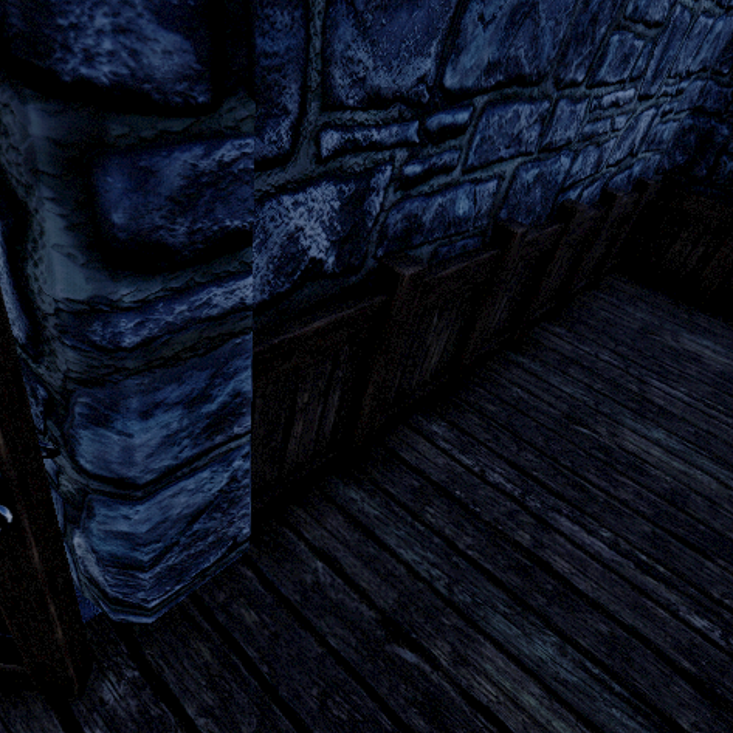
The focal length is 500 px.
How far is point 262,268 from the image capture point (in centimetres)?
144

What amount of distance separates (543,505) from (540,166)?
179 centimetres

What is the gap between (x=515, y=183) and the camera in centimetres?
257

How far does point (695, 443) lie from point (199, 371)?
3.54 meters

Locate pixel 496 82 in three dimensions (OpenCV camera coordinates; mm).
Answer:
(482, -1063, 1921)

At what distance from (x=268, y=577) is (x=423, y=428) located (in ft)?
4.27

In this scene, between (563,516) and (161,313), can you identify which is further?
(563,516)

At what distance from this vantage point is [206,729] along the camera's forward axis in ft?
4.97

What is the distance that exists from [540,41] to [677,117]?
137 inches

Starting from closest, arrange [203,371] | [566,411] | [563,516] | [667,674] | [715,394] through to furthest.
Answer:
[203,371], [667,674], [563,516], [566,411], [715,394]

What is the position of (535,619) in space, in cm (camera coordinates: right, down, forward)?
(70, 107, 211)

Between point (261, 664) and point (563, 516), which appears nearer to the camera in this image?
point (261, 664)

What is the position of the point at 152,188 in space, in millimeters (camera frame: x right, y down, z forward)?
(-346, -285, 784)

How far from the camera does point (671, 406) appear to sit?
148 inches

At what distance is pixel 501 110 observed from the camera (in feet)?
6.76

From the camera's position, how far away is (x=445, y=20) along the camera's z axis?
4.96 feet

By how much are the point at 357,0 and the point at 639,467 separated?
2.93 m

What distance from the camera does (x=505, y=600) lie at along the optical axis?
2.14 meters

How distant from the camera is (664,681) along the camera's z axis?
2.02 metres

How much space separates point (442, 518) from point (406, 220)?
1.40 m

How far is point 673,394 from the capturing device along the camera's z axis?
393 cm

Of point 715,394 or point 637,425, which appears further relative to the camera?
point 715,394

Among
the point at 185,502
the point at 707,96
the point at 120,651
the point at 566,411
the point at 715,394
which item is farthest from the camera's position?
the point at 707,96
